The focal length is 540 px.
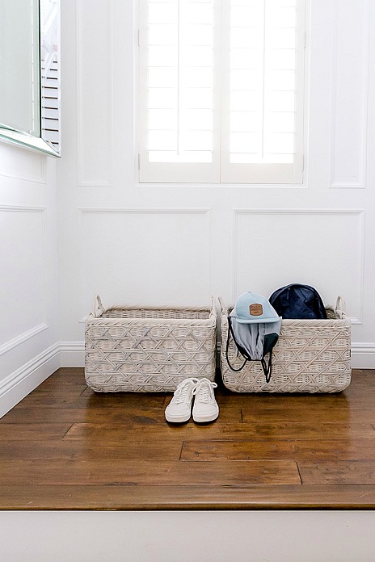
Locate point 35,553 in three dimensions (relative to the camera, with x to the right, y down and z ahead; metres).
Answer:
(-0.37, 0.67, 1.42)

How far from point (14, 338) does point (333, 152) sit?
1.56m

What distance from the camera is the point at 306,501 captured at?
136 centimetres

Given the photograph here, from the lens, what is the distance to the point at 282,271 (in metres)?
2.45

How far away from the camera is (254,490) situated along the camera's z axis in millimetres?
1420

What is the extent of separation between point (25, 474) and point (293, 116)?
177cm

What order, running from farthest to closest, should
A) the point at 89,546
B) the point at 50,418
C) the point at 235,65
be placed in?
the point at 235,65 → the point at 50,418 → the point at 89,546

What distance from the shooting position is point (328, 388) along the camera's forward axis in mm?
2098

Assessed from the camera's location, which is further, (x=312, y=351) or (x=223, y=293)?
(x=223, y=293)

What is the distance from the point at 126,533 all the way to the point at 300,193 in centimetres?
157

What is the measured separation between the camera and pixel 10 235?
2.01 meters

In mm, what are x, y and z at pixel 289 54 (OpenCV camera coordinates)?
(457, -1016, 2312)

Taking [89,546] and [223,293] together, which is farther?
[223,293]

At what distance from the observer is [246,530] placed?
138 centimetres

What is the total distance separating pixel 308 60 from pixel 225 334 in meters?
1.27

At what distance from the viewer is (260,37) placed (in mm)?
2299

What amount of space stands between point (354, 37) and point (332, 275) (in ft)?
3.54

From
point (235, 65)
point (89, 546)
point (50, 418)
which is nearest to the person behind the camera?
point (89, 546)

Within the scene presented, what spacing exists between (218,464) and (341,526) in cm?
37

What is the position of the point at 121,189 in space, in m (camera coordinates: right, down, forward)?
(-0.30, -0.42, 2.44)

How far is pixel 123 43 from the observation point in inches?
92.2

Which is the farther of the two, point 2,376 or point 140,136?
point 140,136

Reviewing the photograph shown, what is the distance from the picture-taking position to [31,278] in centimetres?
222
